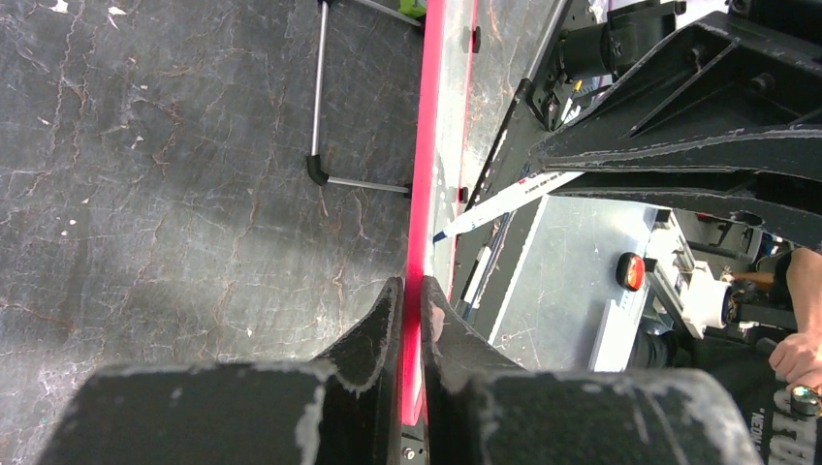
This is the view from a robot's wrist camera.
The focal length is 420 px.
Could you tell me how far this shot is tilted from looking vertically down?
41°.

